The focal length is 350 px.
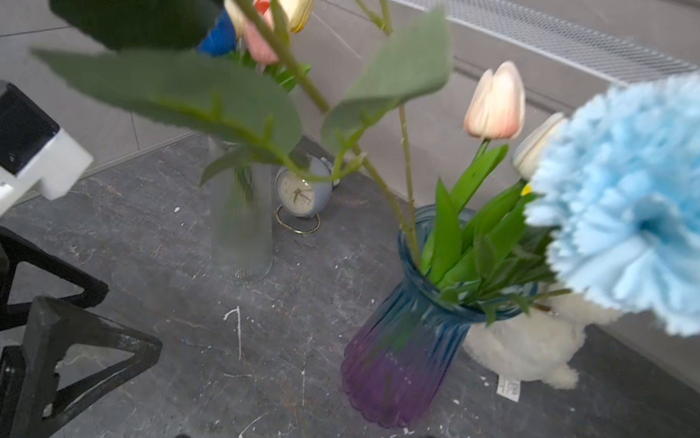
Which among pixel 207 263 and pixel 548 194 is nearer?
pixel 548 194

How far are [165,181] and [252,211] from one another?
0.256 m

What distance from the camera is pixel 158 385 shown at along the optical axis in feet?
1.112

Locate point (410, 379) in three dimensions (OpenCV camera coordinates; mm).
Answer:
(52, 133, 303)

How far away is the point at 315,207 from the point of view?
1.708 ft

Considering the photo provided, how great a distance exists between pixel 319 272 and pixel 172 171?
0.315 metres

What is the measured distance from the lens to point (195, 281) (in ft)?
1.437

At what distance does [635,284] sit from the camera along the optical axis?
0.104 meters

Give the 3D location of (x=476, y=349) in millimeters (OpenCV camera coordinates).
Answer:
(158, 157, 449)

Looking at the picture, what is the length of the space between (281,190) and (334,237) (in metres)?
0.109

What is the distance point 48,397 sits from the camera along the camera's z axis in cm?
14.0

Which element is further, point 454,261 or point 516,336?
point 516,336

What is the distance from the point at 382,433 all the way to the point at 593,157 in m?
0.349

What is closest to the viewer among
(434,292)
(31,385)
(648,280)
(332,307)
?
(648,280)

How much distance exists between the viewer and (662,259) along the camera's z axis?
0.103m

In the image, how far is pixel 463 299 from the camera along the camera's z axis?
0.259m

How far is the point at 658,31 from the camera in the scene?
429mm

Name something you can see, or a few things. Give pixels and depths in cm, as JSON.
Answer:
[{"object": "blue-purple vase", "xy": [401, 350], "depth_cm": 29.4}]
